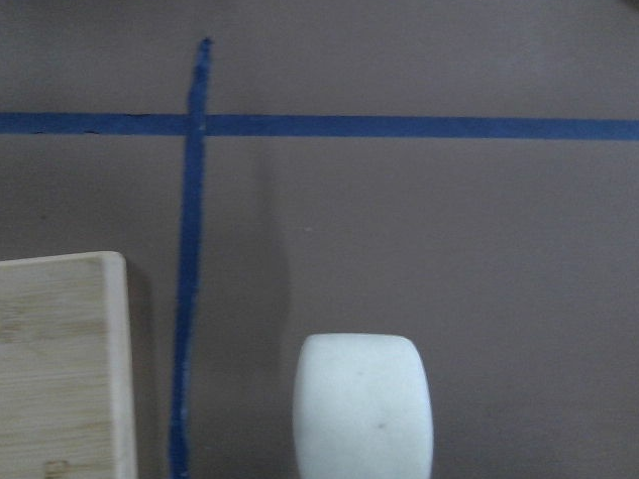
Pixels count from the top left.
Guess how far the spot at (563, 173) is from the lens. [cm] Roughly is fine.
around 23 cm
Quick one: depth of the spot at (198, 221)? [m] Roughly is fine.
around 0.22 m
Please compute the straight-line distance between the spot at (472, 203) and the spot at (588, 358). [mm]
around 93 mm
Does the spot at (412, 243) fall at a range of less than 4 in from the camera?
no
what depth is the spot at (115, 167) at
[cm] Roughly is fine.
around 22 cm
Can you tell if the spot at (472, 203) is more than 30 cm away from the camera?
no
